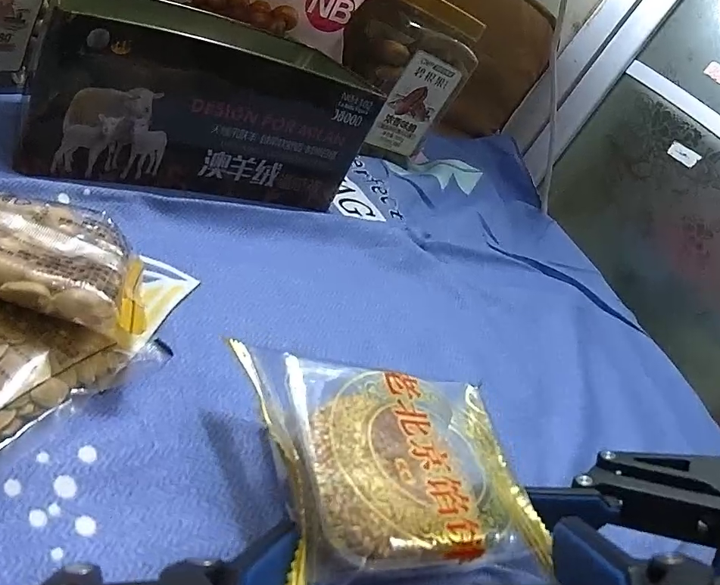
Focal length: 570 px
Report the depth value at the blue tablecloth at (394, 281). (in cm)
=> 31.4 cm
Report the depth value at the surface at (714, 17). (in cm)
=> 53.4 cm
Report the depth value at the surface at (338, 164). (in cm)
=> 34.5 cm
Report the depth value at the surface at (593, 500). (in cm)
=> 18.5 cm
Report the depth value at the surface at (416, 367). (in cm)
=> 25.9 cm
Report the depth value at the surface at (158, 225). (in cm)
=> 25.2 cm
